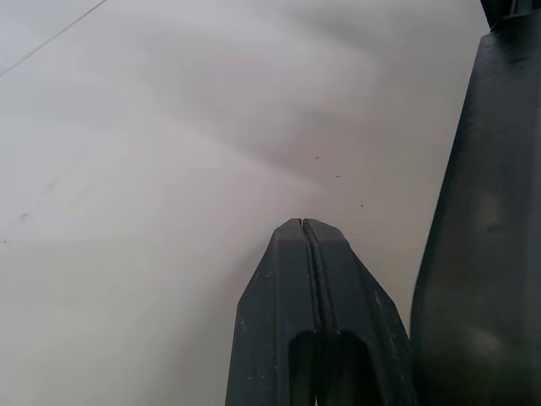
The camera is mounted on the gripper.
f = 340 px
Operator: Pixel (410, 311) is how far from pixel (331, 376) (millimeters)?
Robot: 31 mm.
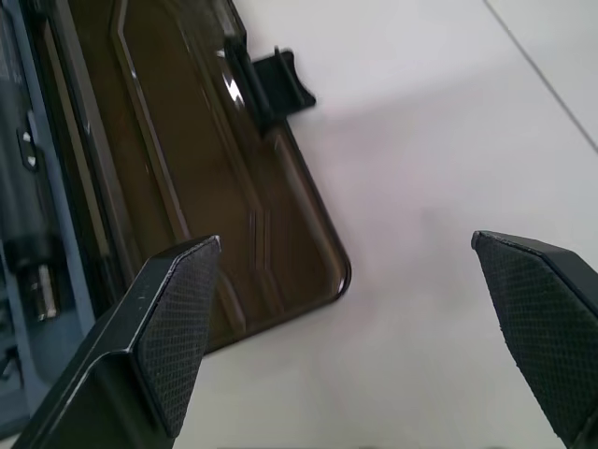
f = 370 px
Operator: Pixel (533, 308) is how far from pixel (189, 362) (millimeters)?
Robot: 72 mm.
